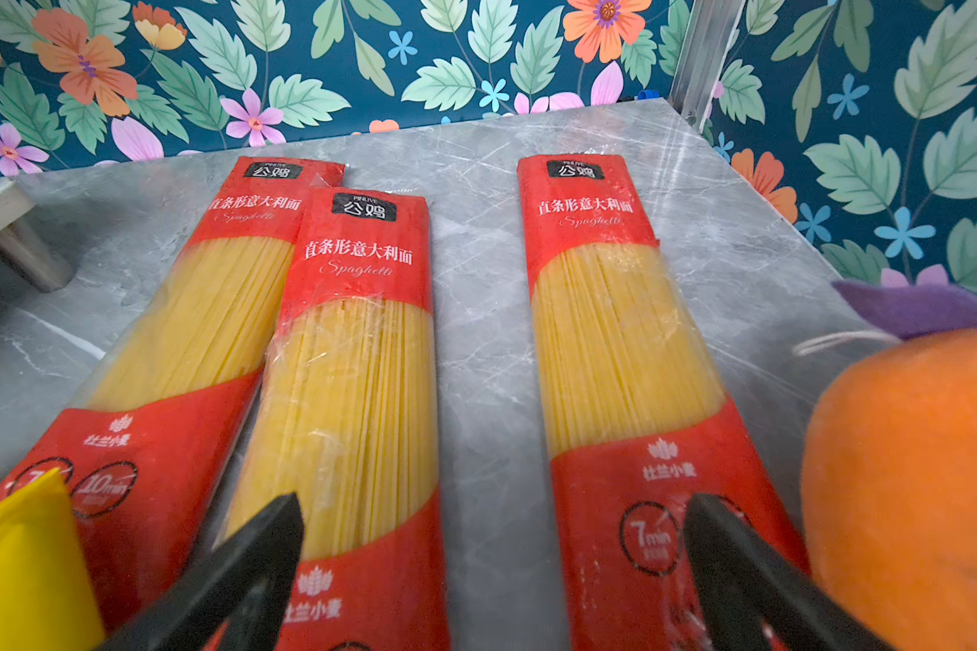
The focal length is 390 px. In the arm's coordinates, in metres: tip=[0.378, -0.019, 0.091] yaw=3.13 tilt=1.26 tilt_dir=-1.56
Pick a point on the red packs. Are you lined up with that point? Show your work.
Red packs: at (353, 339)
Going straight down, the gripper lands at: (500, 586)
Error right in the picture ~ -0.069 m
Error up in the picture ~ 0.089 m
Picture right, in the arm's axes = (cos(yaw), sin(yaw)) = (cos(3.13), sin(3.13)) = (-1.000, 0.012)
Picture up, in the arm's axes = (-sin(yaw), cos(yaw)) = (-0.012, -1.000)
Move = error right * picture right + error up * picture up = -0.069 * (-1.000, 0.012) + 0.089 * (-0.012, -1.000) = (0.068, -0.090) m
Goal = tip + move = (0.378, -0.019) + (0.068, -0.090) = (0.446, -0.109) m
Distance to move = sqrt(0.068**2 + (-0.090)**2) = 0.113 m
Lined up (within 0.02 m)? 0.113 >= 0.02, so no
